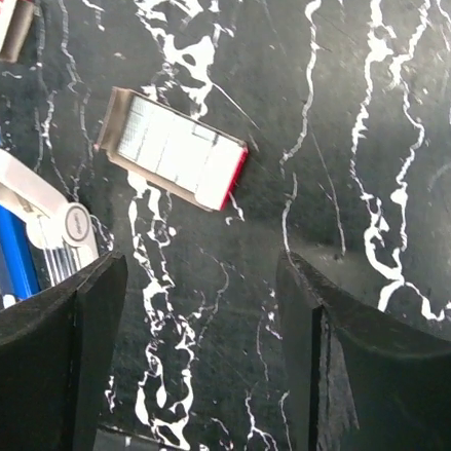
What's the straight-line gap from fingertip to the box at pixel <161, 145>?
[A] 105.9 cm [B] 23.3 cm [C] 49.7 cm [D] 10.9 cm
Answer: [D]
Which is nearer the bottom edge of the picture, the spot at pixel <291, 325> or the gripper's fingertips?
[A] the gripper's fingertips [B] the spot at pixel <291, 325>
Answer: [B]
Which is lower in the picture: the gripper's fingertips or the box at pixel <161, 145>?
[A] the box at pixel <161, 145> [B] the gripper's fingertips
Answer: [B]
